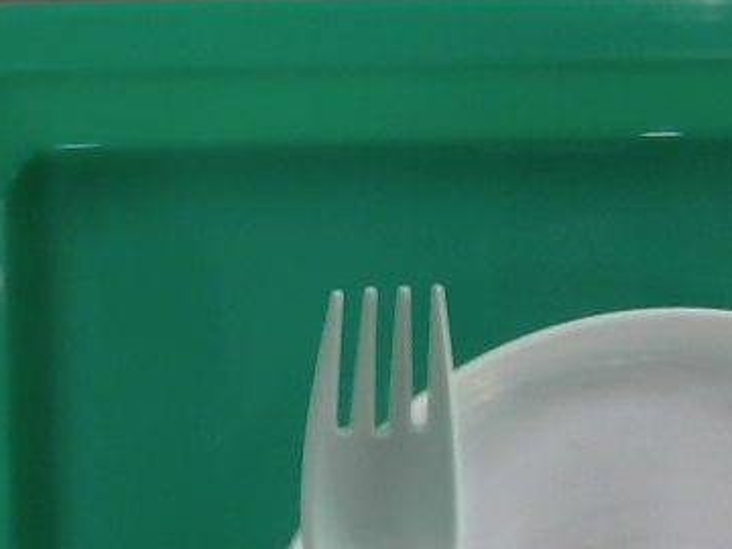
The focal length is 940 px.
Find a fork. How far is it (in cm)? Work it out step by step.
Location: (383, 446)
Opposite edges: (301, 498), (456, 498)
Apparent span = 456 − 301 = 155 px
True span ≈ 2.4 cm
Depth = focal length × true span / apparent span = 940 × 2.4 / 155 = 14.6 cm
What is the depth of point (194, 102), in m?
0.200
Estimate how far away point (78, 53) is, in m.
0.187
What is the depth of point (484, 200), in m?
0.216
